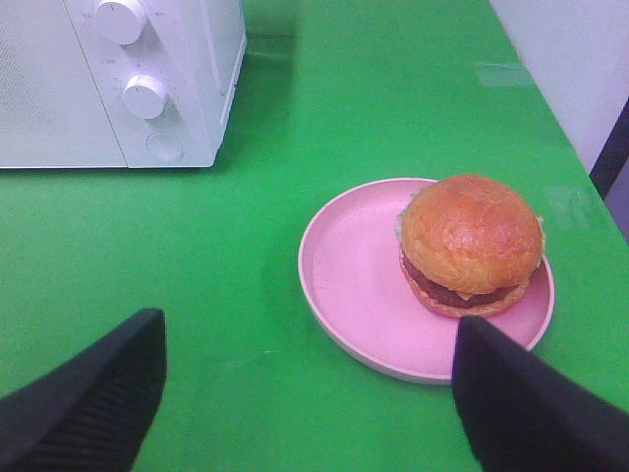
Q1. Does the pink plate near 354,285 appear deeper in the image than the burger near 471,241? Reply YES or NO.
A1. YES.

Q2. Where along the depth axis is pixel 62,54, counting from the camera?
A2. Approximately 0.428 m.

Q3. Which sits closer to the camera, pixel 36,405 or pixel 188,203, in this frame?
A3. Pixel 36,405.

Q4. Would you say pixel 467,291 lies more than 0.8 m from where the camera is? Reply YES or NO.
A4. NO.

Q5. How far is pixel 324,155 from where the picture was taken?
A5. Approximately 0.548 m.

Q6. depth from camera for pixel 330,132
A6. Approximately 0.577 m.

